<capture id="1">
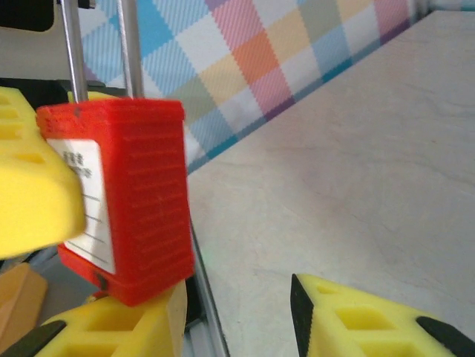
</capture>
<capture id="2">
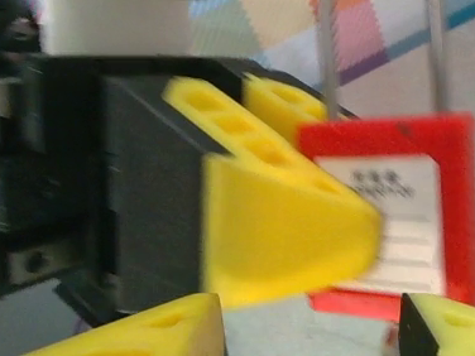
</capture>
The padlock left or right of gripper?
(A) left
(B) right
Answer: (B) right
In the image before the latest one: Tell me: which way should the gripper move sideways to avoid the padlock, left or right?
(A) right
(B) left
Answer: (A) right
